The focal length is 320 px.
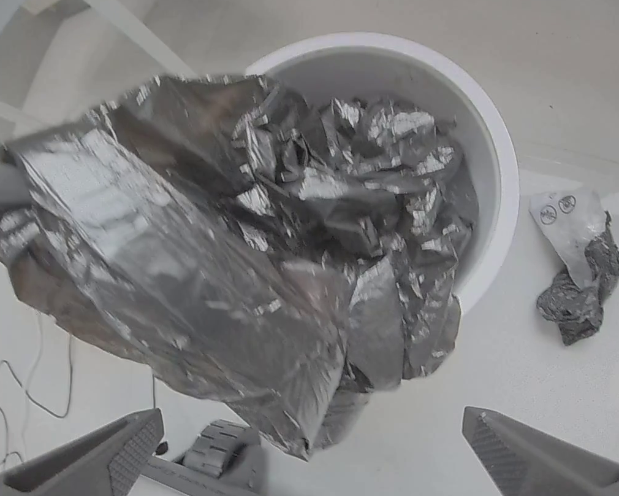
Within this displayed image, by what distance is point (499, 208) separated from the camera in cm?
16.7

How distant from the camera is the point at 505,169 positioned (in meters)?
0.169

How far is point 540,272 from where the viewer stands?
0.363 m

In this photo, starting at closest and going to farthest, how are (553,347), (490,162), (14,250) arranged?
(14,250), (490,162), (553,347)

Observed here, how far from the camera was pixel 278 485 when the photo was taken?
40.6cm

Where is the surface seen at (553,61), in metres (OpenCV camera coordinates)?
(0.386, -0.297, 0.382)

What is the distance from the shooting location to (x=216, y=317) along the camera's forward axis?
96 mm

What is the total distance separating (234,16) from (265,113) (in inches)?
23.31

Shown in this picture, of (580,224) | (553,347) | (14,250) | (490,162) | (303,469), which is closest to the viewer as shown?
(14,250)

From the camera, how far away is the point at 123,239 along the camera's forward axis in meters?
0.089

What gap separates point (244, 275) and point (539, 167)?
1.487 ft

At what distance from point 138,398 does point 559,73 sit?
0.896 metres

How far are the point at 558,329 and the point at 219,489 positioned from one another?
44.5 cm

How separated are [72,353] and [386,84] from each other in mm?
742

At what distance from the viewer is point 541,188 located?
1.226 feet

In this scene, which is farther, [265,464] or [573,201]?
[265,464]

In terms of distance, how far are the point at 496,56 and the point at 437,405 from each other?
0.523 metres

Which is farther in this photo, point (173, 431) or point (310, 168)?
point (173, 431)

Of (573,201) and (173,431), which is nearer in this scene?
(573,201)

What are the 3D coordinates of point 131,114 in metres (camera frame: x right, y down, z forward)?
(-0.084, -0.064, 0.132)

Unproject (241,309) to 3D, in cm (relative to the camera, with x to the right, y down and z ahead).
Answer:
(-2.2, 2.0, 10.1)

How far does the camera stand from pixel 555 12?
1.267ft

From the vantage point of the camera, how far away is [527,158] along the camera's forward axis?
38.2 cm
